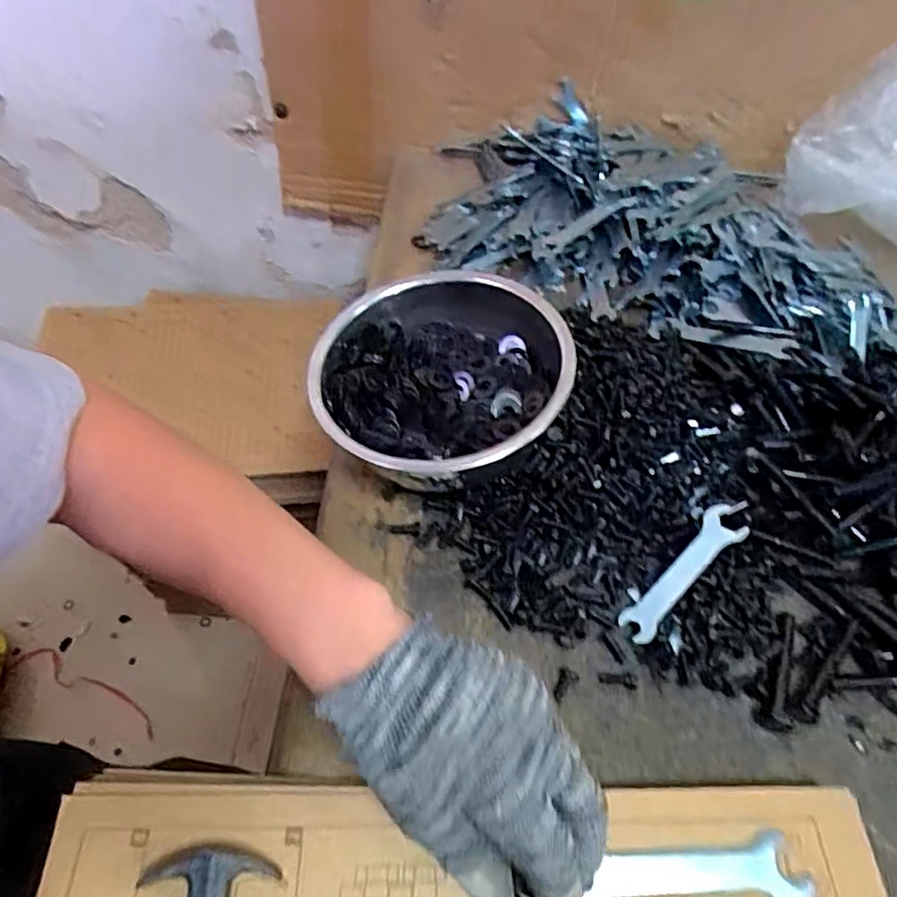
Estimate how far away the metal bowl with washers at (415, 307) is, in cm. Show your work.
Edge pixels: (306, 373), (577, 373)
Actual size parallel to the image plane ≈ 18.5 cm
Apparent size = 577 - 306 = 271 px
Focal length ≈ 630 px
Distance from the camera = focal length × actual size / apparent size = 630 × 18.5 / 271 = 43.0 cm
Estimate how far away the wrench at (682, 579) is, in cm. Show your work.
Edge pixels: (742, 502), (626, 626)
Actual size parallel to the image plane ≈ 10.5 cm
Apparent size = √((742 - 626)² + (626 - 502)²) = 170 px
Distance from the camera = focal length × actual size / apparent size = 630 × 10.5 / 170 = 38.9 cm
